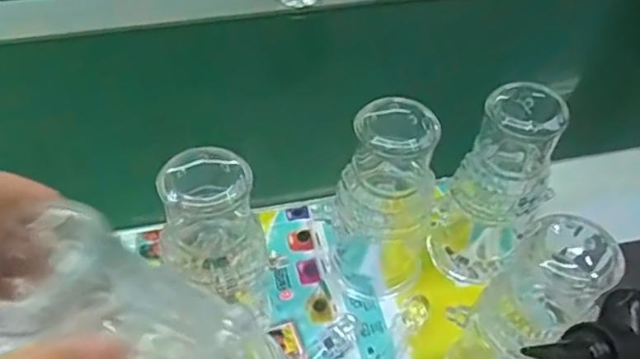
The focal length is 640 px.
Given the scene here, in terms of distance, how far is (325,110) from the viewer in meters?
0.88

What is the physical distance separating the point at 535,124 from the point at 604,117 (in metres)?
0.75

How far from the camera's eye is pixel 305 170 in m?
0.91

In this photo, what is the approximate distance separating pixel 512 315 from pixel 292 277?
205 mm

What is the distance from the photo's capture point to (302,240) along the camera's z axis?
1.852ft

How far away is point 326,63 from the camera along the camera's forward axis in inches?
33.51

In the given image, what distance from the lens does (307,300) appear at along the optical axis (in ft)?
1.73

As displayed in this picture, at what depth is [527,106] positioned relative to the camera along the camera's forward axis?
1.485 feet

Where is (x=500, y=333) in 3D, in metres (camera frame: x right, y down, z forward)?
(0.112, 0.096, 0.397)

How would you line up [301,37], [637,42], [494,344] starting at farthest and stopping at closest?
[637,42], [301,37], [494,344]

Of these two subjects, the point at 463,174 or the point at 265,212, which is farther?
the point at 265,212

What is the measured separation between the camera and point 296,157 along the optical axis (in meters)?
0.90

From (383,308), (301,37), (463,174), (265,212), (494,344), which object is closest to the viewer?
(494,344)

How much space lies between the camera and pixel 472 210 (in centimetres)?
48.0

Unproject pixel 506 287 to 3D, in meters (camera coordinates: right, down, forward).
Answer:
(0.116, 0.067, 0.397)

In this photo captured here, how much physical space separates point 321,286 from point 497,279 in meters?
0.17

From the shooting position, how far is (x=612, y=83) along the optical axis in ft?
3.47

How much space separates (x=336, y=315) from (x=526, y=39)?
78.8 centimetres

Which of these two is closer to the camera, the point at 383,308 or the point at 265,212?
the point at 383,308

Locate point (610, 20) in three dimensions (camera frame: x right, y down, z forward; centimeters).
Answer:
(45.3, -24.7, 99.8)

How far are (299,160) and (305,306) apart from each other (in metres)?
0.40

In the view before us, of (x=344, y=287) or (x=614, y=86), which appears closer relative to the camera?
(x=344, y=287)

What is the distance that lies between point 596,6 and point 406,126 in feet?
2.33
